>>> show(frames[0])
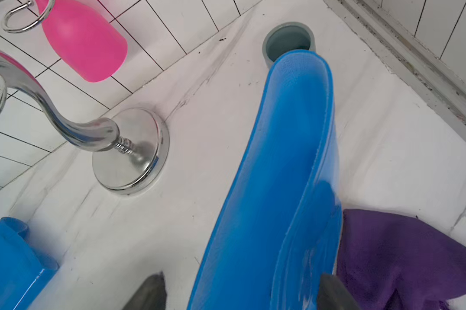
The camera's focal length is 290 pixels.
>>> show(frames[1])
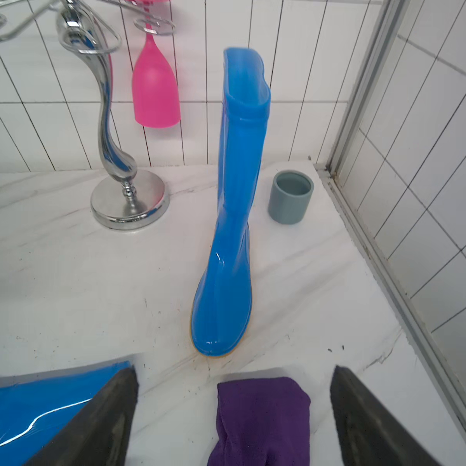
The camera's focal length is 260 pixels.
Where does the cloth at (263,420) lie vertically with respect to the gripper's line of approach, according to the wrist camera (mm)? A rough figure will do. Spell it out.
Down by one hundred ninety-nine millimetres.
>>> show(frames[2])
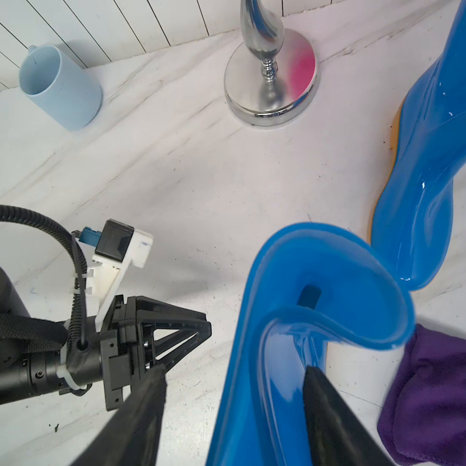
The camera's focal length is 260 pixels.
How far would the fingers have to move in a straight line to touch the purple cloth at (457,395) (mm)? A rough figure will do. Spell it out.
Two hundred eighty-five millimetres.
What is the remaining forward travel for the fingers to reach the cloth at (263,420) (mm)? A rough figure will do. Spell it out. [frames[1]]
One hundred one millimetres.
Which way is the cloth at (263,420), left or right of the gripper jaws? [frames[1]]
Right.
